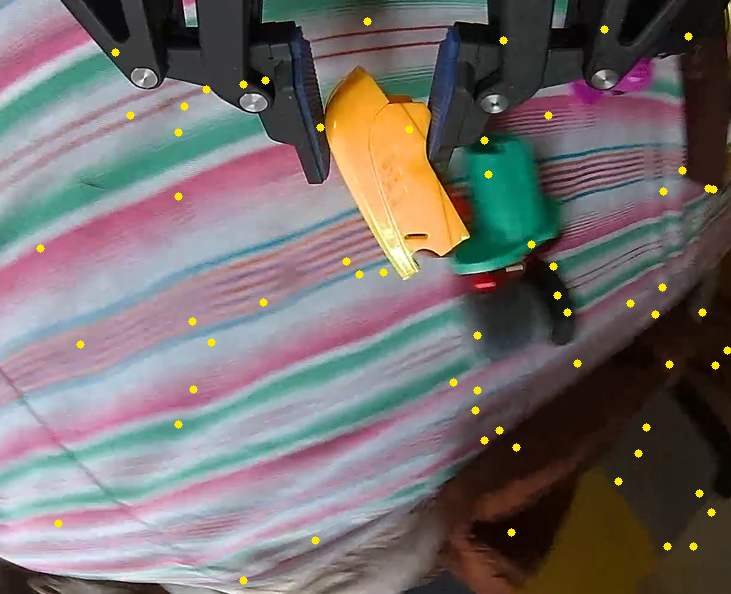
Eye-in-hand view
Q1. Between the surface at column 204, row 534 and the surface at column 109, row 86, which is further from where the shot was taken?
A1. It would be the surface at column 204, row 534.

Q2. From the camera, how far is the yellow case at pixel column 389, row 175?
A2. Around 0.102 m.

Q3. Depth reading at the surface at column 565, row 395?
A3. Roughly 0.330 m from the viewpoint.

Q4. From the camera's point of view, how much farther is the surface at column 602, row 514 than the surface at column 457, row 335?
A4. The gap is 0.390 m.

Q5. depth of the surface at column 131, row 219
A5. The depth is 0.124 m.

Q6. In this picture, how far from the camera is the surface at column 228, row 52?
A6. Looks like 0.058 m.

